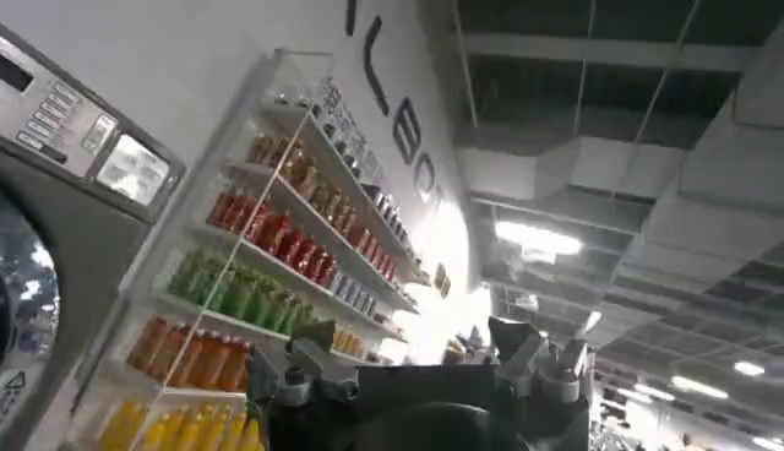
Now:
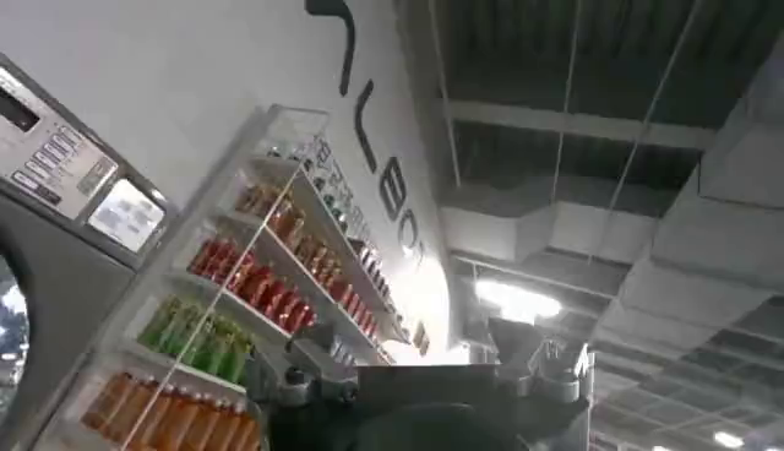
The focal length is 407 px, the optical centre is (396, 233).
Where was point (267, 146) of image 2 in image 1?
[274, 94]
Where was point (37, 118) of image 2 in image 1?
[31, 77]
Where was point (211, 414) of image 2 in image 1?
[241, 355]
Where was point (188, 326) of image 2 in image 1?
[211, 275]
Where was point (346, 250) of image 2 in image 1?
[360, 197]
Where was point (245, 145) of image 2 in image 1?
[252, 94]
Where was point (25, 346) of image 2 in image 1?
[56, 297]
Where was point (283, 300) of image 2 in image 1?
[301, 248]
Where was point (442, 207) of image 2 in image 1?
[459, 149]
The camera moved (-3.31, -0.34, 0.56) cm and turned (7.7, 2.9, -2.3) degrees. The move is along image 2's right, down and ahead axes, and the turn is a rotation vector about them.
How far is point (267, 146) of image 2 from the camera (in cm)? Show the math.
Same point in image 1: (274, 94)
Lens distortion: small
With the camera's turn undone = (274, 94) rotated by (-7.7, -2.9, 2.3) degrees = (261, 146)
Parallax in x = 261 - 267 = -6 px, too small to triangulate
Depth ≈ 200.2 cm
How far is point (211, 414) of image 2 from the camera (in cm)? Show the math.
Same point in image 1: (241, 355)
Lens distortion: small
With the camera's turn undone = (241, 355) rotated by (-7.7, -2.9, 2.3) degrees = (202, 414)
Parallax in x = 202 - 211 = -9 px, too small to triangulate
Depth ≈ 171.2 cm
